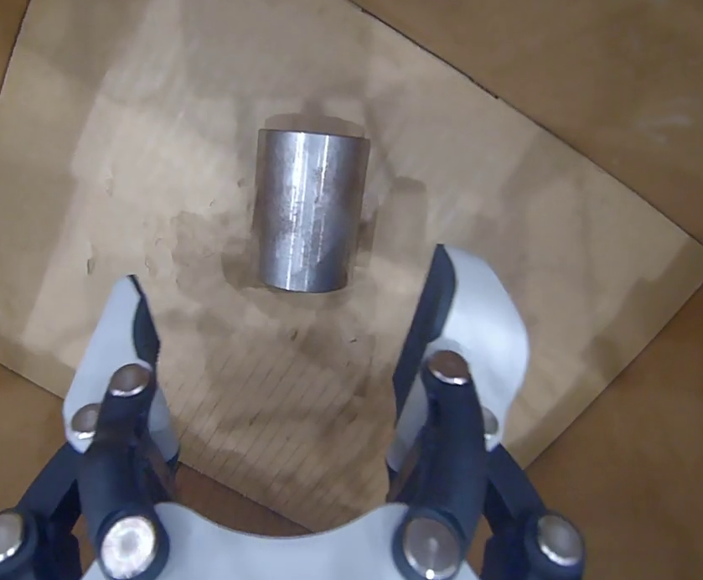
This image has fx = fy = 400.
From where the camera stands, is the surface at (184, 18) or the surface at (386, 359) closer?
the surface at (184, 18)
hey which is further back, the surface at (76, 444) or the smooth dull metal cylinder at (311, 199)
the smooth dull metal cylinder at (311, 199)
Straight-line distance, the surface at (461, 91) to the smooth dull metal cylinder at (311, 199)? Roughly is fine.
7 cm
